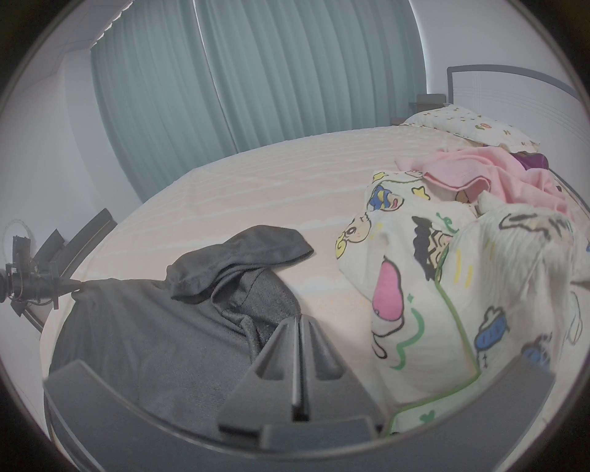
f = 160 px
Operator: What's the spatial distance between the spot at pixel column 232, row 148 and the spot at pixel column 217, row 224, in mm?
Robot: Approximately 1348 mm
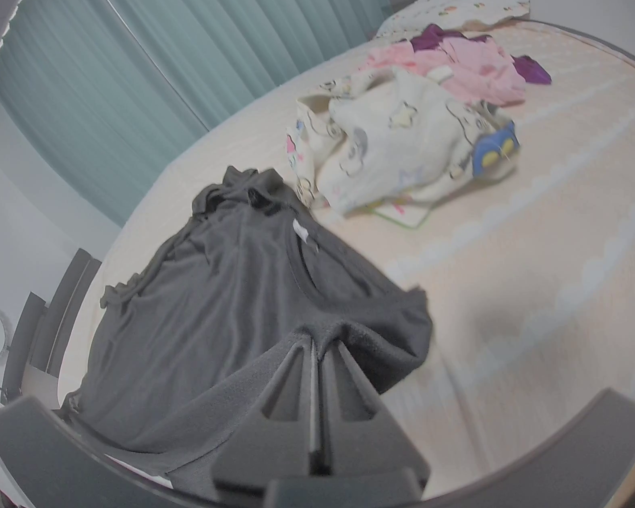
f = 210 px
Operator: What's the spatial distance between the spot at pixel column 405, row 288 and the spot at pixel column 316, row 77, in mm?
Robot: Approximately 835 mm
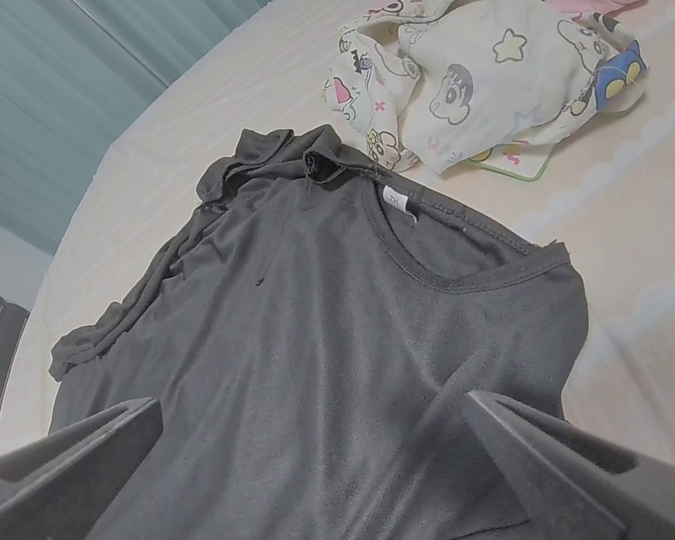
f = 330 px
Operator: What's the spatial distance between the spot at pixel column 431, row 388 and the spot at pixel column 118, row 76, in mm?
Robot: Approximately 1817 mm
